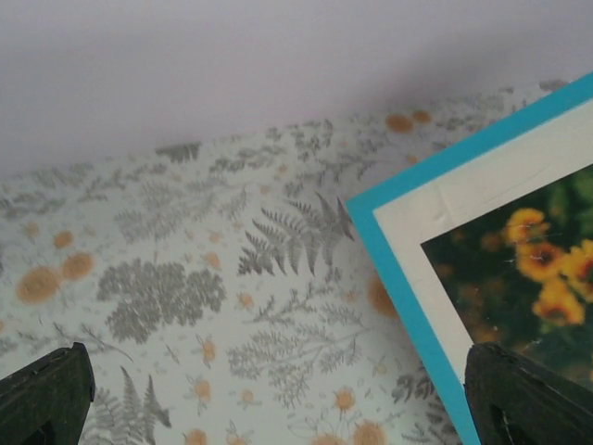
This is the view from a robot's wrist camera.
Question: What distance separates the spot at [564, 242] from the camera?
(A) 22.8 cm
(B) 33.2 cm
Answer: (B) 33.2 cm

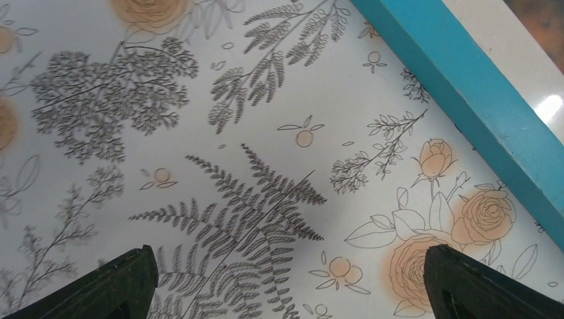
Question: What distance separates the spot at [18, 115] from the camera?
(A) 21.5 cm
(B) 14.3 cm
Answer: (B) 14.3 cm

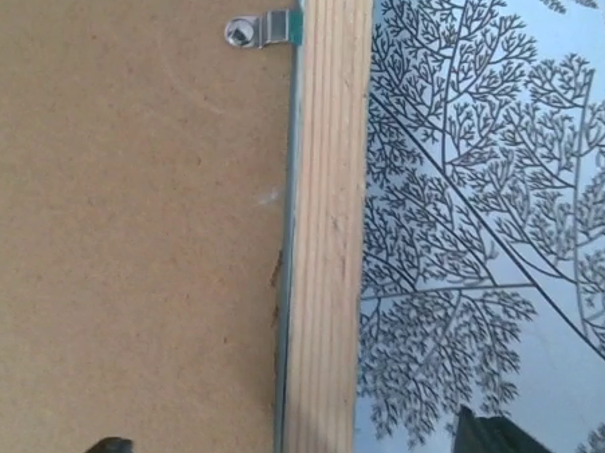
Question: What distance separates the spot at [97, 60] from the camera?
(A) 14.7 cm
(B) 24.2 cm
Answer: (A) 14.7 cm

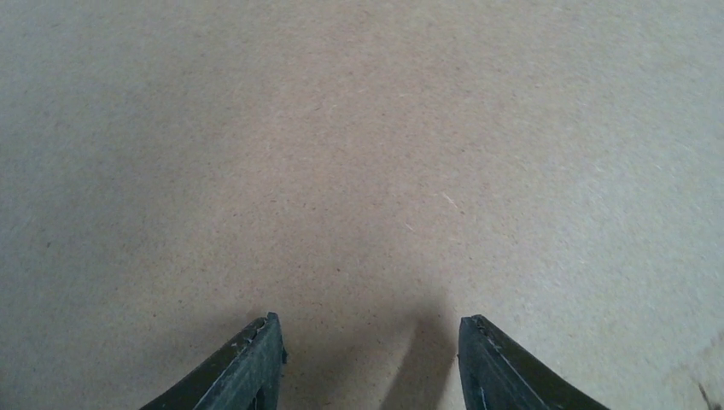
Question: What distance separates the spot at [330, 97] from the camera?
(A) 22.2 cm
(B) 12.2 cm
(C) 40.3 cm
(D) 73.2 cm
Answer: (B) 12.2 cm

